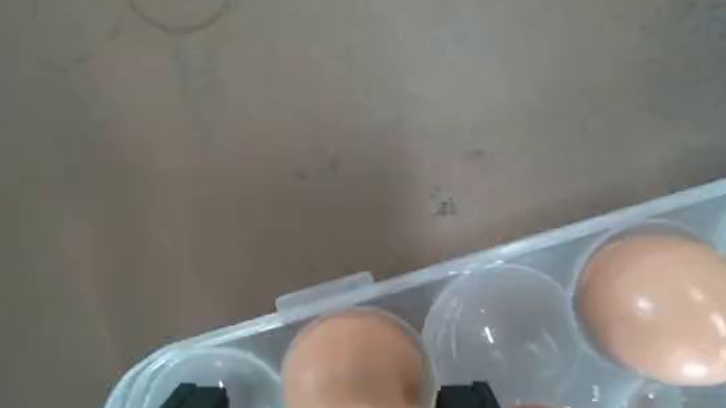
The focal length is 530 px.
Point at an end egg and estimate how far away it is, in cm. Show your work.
Pixel: (354, 380)
Opposite edges: (284, 399), (427, 363)
Apparent size = √((427 - 284)² + (399 - 363)²) = 147 px
True size ≈ 4.4 cm
Depth = focal length × true size / apparent size = 530 × 4.4 / 147 = 15.9 cm
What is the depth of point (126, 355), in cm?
19.7
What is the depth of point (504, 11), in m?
0.182
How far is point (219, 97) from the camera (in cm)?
18.7
